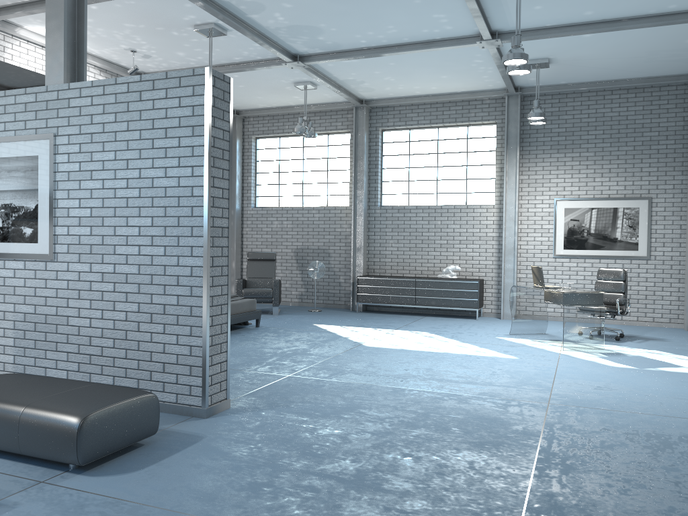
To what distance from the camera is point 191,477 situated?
3.19 m

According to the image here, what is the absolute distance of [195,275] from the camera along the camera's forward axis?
428 centimetres

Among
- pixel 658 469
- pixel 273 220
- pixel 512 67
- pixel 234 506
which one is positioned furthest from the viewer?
pixel 273 220

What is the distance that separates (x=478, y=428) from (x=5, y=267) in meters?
4.02

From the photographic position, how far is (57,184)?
4761 mm

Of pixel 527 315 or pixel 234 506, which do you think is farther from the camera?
pixel 527 315

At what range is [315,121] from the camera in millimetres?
11904

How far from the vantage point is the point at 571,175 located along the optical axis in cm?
1014

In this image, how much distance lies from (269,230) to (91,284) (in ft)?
25.4

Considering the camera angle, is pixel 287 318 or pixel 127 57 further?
pixel 287 318

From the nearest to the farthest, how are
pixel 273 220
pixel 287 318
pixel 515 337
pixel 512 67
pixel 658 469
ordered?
pixel 658 469 → pixel 512 67 → pixel 515 337 → pixel 287 318 → pixel 273 220

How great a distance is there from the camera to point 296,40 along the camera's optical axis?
804cm

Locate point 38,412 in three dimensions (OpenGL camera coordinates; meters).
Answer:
(-1.68, -0.85, -3.27)

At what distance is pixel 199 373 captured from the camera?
14.0ft

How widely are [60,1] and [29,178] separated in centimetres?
143

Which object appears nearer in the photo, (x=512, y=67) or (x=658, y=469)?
(x=658, y=469)

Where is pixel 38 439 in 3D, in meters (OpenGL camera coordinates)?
(-1.66, -0.98, -3.24)

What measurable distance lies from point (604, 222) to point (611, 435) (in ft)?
22.0

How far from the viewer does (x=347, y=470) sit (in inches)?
131

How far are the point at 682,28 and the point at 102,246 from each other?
7.21 metres

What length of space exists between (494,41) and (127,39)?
4.89 meters

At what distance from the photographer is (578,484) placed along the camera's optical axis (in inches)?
125

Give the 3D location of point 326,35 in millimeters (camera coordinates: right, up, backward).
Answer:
(-225, 2921, -7813)
